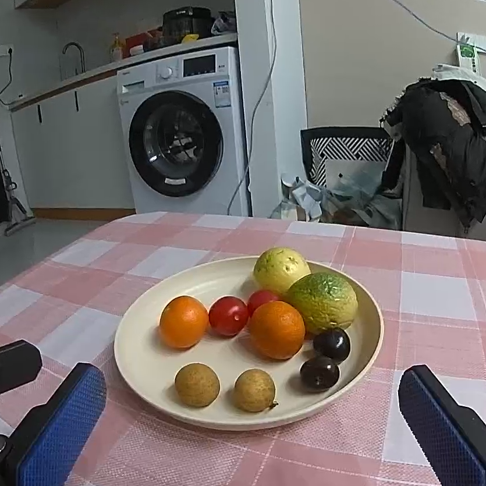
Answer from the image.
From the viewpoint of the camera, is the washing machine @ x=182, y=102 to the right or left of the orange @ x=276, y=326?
Left
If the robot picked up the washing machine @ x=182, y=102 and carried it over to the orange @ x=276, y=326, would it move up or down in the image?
Down
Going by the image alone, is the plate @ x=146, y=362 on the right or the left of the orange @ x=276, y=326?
Left
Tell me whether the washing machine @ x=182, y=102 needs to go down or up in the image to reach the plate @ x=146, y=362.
Down
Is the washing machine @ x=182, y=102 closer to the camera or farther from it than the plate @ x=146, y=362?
Farther
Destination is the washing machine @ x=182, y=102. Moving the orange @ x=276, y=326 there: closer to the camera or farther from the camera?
Farther
